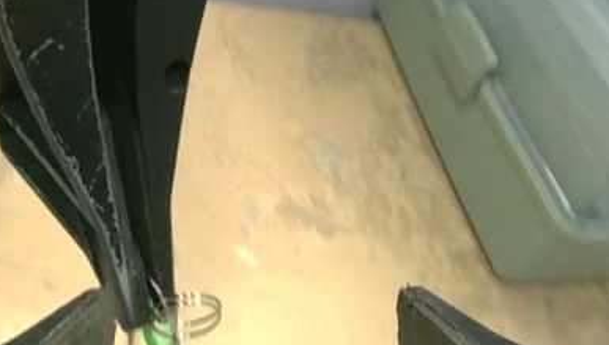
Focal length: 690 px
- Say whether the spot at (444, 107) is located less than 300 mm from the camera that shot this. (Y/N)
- N
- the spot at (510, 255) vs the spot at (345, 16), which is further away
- the spot at (345, 16)
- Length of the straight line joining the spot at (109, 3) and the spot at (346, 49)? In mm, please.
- roughly 636 mm
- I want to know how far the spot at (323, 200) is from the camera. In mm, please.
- roughly 633 mm
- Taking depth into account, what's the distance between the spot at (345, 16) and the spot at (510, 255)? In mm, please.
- roughly 382 mm
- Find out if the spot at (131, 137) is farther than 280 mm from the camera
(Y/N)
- N
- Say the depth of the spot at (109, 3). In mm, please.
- roughly 168 mm
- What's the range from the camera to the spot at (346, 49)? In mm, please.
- roughly 789 mm
